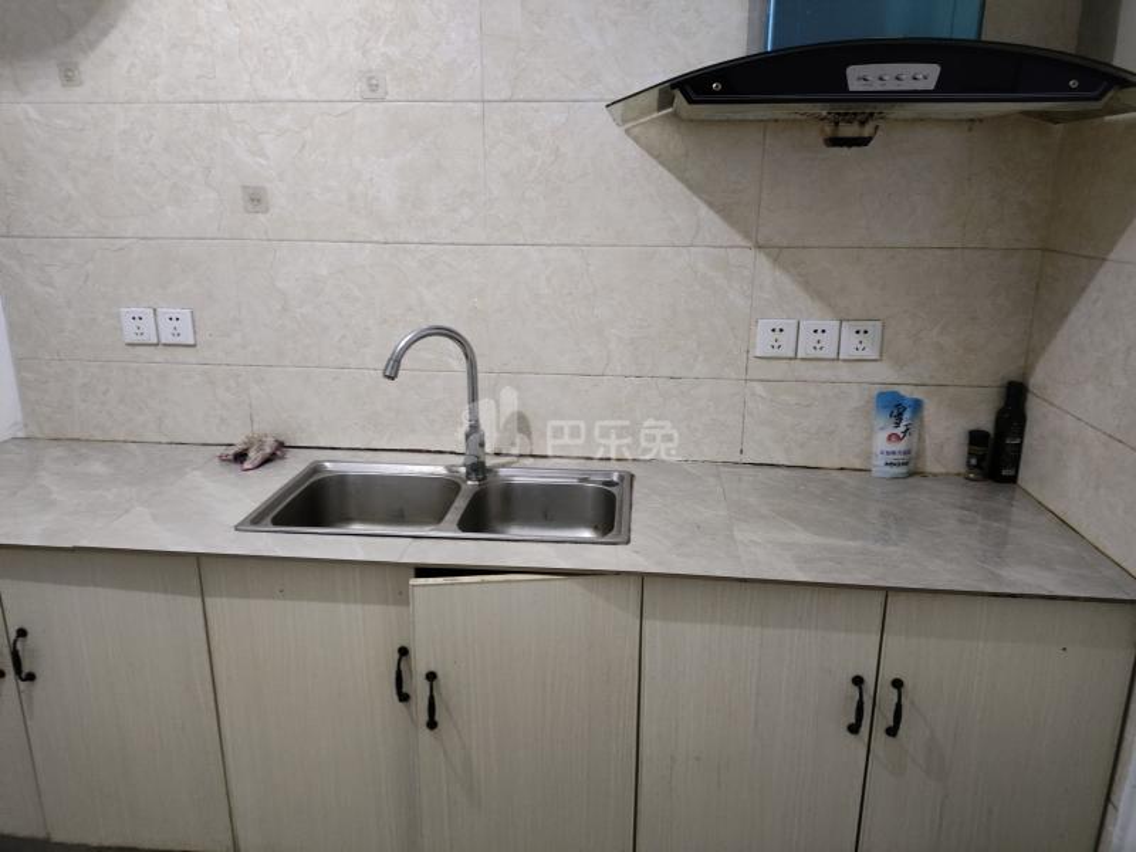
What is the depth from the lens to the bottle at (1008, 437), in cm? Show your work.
Edge pixels: (1015, 380), (1002, 483)
True span across the view ≈ 23.0 cm
Apparent span = √((1015 − 1002)² + (483 − 380)²) = 104 px
Focal length ≈ 820 px
Distance from the camera = focal length × true span / apparent span = 820 × 23.0 / 104 = 181.3 cm
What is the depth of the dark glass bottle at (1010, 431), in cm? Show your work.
Edge pixels: (1016, 379), (1001, 483)
True span across the view ≈ 23.2 cm
Apparent span = √((1016 − 1001)² + (483 − 379)²) = 105 px
Distance from the camera = focal length × true span / apparent span = 820 × 23.2 / 105 = 181.2 cm
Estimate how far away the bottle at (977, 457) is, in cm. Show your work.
Edge pixels: (979, 428), (975, 480)
True span across the view ≈ 11.7 cm
Apparent span = √((979 − 975)² + (480 − 428)²) = 52 px
Distance from the camera = focal length × true span / apparent span = 820 × 11.7 / 52 = 184.5 cm
